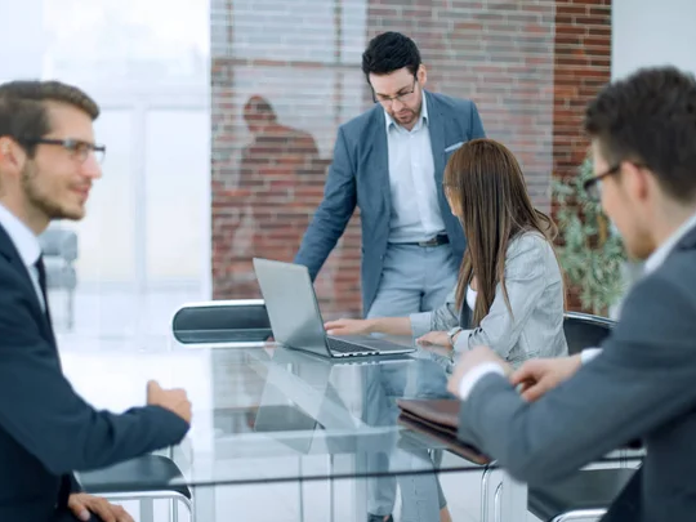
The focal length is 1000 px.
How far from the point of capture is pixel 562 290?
2.62 metres

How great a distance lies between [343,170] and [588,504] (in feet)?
5.88

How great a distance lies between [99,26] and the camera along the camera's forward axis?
608 cm

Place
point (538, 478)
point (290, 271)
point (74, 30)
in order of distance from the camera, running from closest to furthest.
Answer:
point (538, 478) < point (290, 271) < point (74, 30)

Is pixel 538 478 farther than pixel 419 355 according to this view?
No

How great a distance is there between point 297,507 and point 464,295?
1.53 metres

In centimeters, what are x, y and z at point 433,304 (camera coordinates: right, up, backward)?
(29, -15, -343)

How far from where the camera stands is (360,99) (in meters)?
6.41

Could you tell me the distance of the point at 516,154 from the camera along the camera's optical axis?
671 cm

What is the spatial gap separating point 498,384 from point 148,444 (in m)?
0.50

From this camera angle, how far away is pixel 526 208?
2.63m

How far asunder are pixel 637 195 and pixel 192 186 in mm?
5201

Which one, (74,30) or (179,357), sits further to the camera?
(74,30)

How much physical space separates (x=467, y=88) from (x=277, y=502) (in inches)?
135

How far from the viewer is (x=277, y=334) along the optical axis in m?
2.84

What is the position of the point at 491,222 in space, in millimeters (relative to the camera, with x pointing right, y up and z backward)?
(369, 99, -2570)

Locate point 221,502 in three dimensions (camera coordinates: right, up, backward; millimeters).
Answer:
(-502, -954, -3970)

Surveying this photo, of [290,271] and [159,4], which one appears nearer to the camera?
[290,271]

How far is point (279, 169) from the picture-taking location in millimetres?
6300

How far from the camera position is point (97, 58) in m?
6.08

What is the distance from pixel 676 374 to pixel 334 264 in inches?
212

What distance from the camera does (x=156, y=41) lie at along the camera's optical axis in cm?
615

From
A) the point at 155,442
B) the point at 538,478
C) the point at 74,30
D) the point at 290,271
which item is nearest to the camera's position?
the point at 538,478
